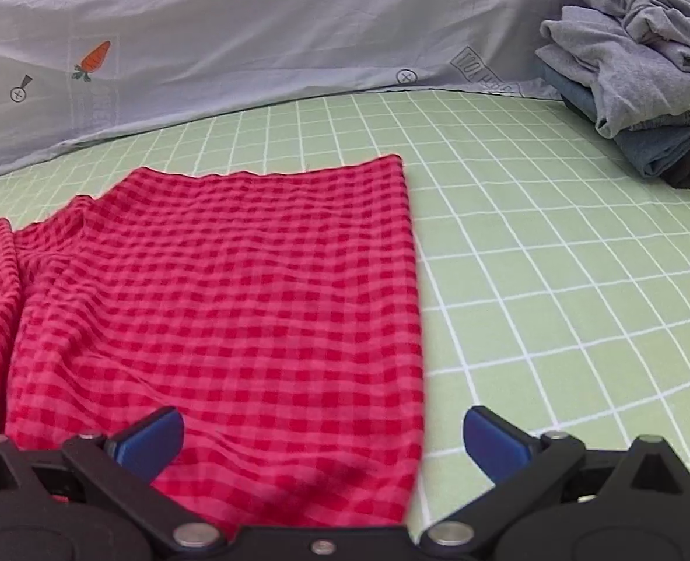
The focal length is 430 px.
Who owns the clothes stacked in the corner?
I can't tell from the photo who owns them.
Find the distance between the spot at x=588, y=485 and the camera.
roughly 7.7 cm
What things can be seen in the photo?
There is a red fabric item, a green sheet with white lines, a stack of folded clothes, a pale printed cloth at the back, and a dark gripper with blue pads.
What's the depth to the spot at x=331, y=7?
roughly 52.6 cm
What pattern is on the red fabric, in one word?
Checkered
